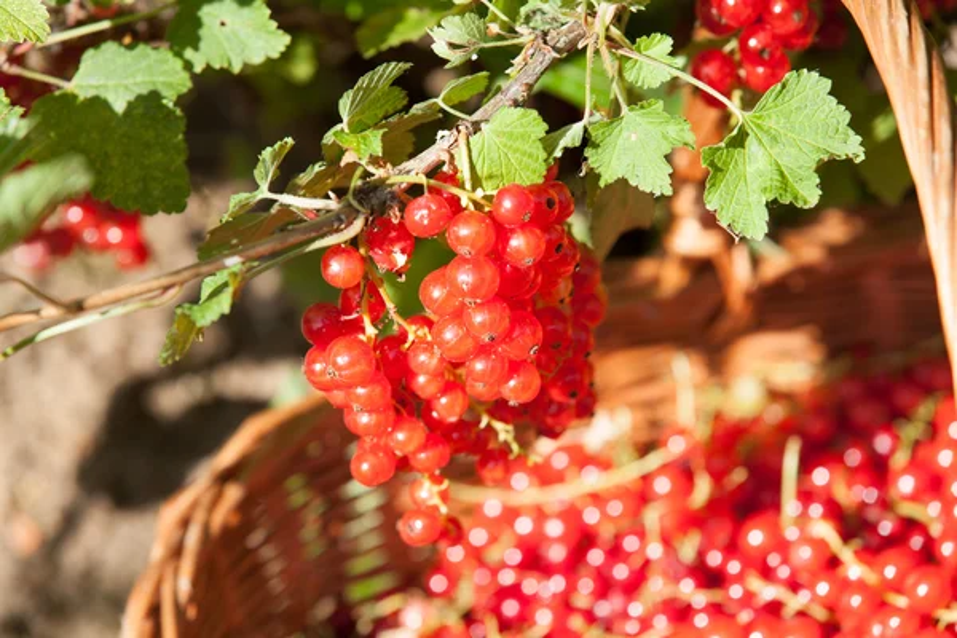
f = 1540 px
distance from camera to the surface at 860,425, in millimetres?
389

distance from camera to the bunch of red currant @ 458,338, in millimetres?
244

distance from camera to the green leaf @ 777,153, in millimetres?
256

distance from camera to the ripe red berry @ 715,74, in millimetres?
283

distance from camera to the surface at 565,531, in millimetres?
374

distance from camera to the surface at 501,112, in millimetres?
242

